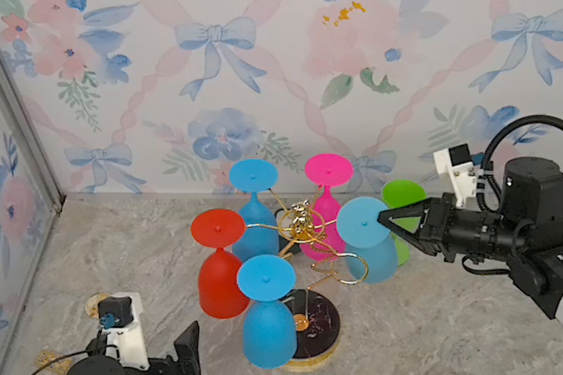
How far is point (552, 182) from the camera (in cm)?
58.9
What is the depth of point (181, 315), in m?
1.043
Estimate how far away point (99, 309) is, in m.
0.622
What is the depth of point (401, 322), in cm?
103.6
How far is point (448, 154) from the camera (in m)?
0.724
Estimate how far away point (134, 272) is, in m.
1.107
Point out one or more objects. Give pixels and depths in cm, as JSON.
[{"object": "red wine glass", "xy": [218, 229], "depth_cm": 77.3}]
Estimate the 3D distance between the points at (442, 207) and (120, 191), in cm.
82.6
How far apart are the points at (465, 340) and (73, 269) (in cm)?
77.5
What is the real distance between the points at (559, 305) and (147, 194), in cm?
94.0
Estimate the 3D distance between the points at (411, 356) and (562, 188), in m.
0.478
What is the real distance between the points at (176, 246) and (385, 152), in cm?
48.7
